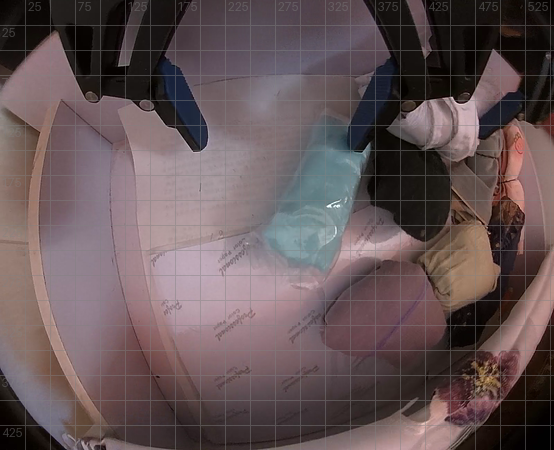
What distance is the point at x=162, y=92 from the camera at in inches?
2 in.
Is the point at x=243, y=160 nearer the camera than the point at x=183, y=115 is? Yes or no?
No.
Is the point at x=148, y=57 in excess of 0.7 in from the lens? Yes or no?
Yes.
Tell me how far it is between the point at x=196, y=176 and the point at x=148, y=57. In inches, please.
5 in.
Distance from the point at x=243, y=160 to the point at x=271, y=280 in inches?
4 in.
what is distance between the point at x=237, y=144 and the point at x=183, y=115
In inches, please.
4 in.
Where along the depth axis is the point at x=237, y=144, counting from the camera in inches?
7 in.
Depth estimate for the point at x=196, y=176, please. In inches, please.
6 in.
